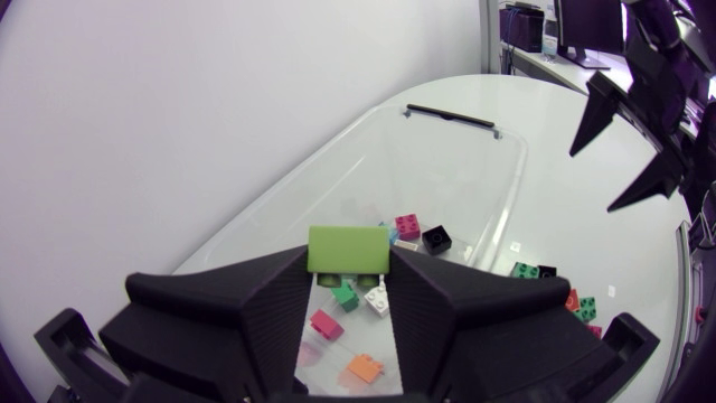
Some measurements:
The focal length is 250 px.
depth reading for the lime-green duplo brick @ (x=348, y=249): 9.1 cm
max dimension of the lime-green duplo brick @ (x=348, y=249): 3.0 cm
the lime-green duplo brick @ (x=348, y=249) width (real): 1.8 cm
